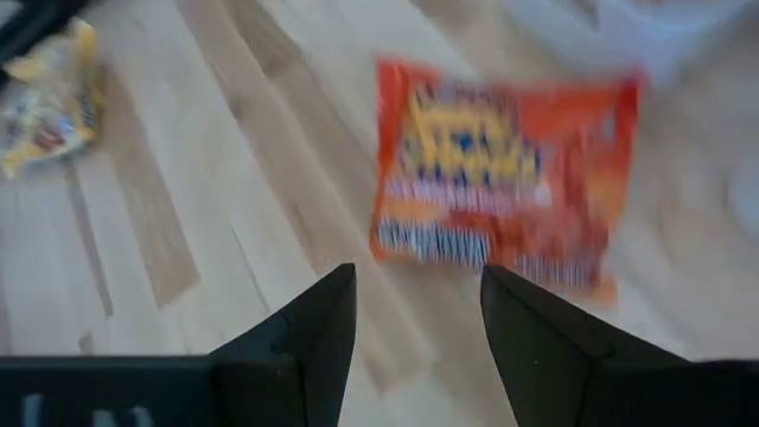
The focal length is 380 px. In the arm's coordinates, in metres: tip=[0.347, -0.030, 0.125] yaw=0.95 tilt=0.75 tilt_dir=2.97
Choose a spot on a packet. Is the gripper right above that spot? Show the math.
Packet: at (504, 155)
Going straight down, the gripper lands at: (488, 308)
Offset right in the image ≈ 0.021 m
Offset up in the image ≈ 0.073 m
Image right, in the arm's axes = (cos(yaw), sin(yaw)) = (cos(0.95), sin(0.95)) = (0.582, 0.813)
Image up, in the arm's axes = (-sin(yaw), cos(yaw)) = (-0.813, 0.582)
Move = offset right × image right + offset up × image up = 0.021 × (0.582, 0.813) + 0.073 × (-0.813, 0.582) = (-0.047, 0.060) m
New position = tip + move = (0.347, -0.030) + (-0.047, 0.060) = (0.300, 0.030) m
Length of the move = √((-0.047)² + 0.060²) = 0.076 m
Lined up (within 0.02 m)? 0.076 ≥ 0.02, so no
